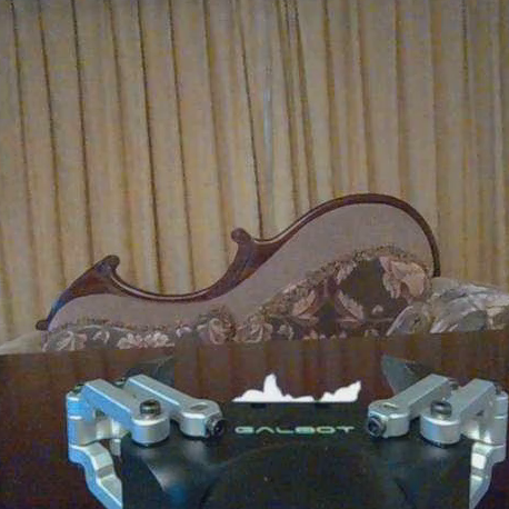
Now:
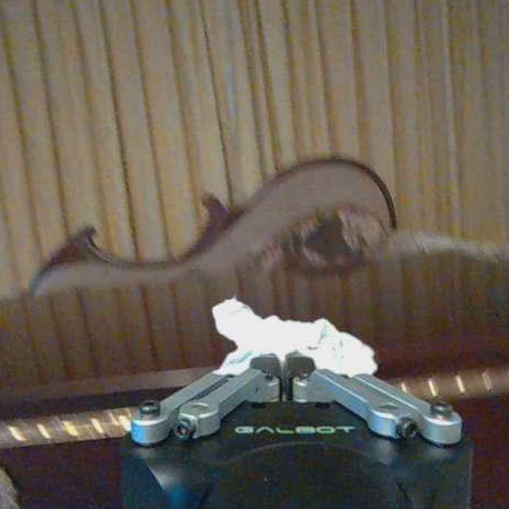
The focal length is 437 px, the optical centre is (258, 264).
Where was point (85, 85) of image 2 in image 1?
[119, 110]
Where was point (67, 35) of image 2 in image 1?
[106, 61]
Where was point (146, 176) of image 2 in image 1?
[175, 204]
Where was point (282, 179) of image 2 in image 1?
[317, 213]
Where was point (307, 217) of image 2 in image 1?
[343, 256]
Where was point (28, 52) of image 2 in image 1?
[66, 77]
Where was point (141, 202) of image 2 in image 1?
[168, 231]
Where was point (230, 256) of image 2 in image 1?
[258, 295]
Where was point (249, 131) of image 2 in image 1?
[284, 163]
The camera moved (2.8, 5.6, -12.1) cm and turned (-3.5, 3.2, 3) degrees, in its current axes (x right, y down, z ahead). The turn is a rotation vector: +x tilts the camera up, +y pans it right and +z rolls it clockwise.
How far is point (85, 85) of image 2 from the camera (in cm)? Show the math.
Same point in image 1: (119, 110)
Lens distortion: small
With the camera's turn undone = (119, 110) rotated by (3.5, -3.2, -3) degrees = (79, 84)
Parallax in x = 79 - 85 = -6 px, too small to triangulate
Depth: about 231.6 cm
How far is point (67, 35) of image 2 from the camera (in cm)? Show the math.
Same point in image 1: (106, 61)
Lens distortion: small
With the camera's turn undone = (106, 61) rotated by (3.5, -3.2, -3) degrees = (61, 32)
Parallax in x = 61 - 67 = -6 px, too small to triangulate
Depth: about 228.2 cm
